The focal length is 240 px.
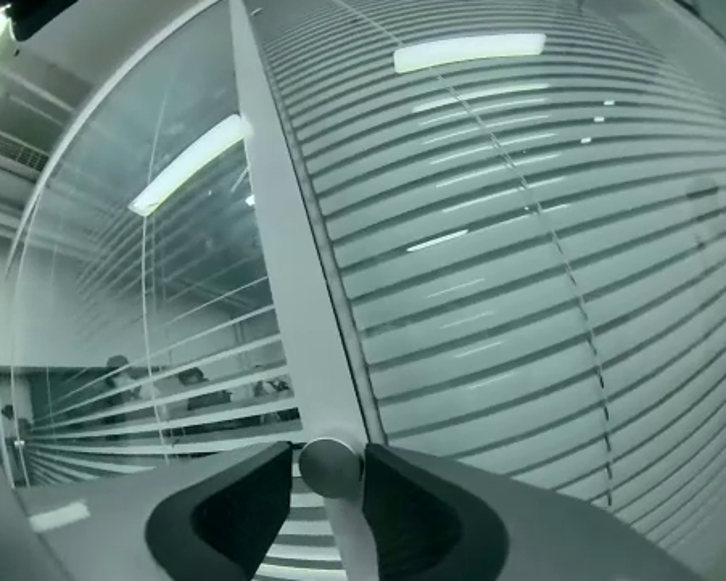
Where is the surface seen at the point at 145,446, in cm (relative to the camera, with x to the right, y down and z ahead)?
(-23.4, 16.1, 16.6)

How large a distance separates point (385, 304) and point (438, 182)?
0.098 metres

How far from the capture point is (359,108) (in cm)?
20.3

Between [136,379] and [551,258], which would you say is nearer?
[551,258]

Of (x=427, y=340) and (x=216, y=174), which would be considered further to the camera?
(x=216, y=174)

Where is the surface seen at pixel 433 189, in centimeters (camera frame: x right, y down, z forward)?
(5.1, -7.3, 17.1)

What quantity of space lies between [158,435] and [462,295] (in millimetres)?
306

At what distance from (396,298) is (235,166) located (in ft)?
0.689

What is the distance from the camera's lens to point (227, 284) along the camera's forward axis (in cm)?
19.1

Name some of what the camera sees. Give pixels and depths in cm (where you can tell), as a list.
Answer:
- mullion (287, 251): 14.5 cm
- small round knob (330, 464)

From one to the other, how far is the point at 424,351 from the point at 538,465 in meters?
0.110

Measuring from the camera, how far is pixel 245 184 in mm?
210

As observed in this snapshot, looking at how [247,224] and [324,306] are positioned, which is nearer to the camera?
[324,306]

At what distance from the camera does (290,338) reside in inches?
5.15

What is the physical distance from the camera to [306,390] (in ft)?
0.399

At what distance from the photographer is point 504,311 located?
0.472ft

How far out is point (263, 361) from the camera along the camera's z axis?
168mm

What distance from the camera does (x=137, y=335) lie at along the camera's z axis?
0.199m
